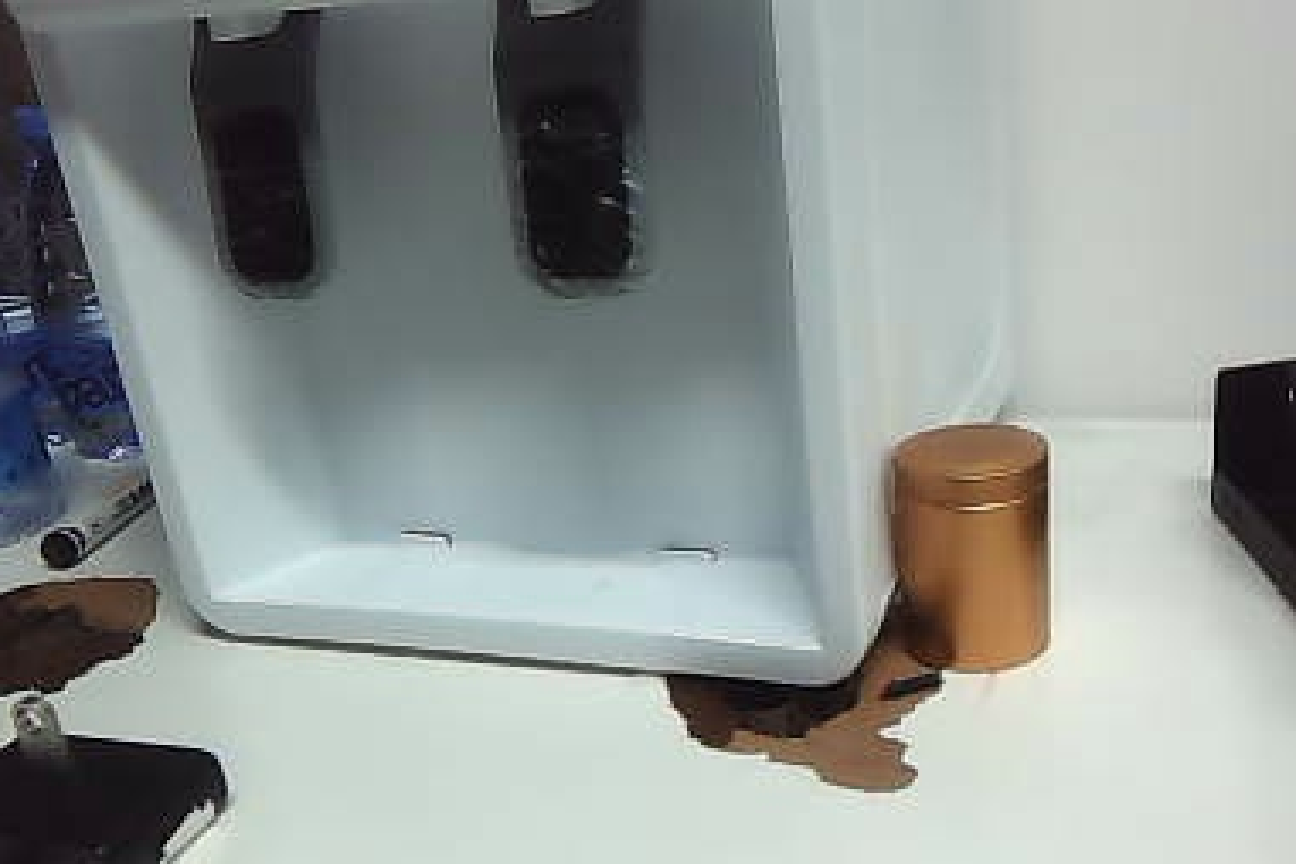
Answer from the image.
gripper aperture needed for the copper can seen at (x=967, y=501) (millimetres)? Best guess: 44 millimetres.
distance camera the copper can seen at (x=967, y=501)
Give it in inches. It's about 18 inches away.
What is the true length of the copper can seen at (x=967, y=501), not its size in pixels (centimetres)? 7 centimetres end to end.
